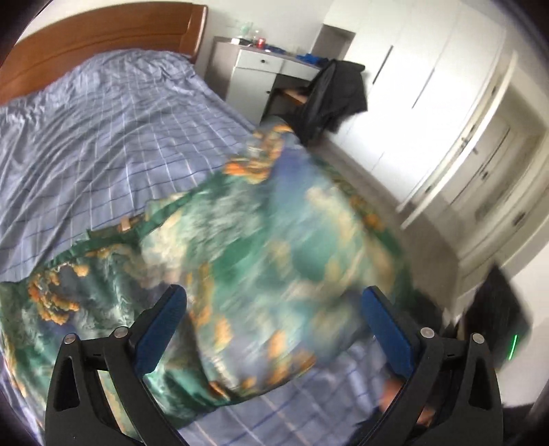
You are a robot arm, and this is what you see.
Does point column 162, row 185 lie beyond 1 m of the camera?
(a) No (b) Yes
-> a
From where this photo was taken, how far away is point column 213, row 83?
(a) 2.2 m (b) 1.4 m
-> b
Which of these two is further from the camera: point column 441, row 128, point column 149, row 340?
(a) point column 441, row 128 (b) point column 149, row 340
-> a
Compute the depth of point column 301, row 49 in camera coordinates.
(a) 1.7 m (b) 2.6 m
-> a
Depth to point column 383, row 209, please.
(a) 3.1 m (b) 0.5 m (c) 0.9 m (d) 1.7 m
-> d
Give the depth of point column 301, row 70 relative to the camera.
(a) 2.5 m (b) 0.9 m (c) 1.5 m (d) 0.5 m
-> c
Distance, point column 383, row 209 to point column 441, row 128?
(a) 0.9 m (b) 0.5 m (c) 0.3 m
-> a
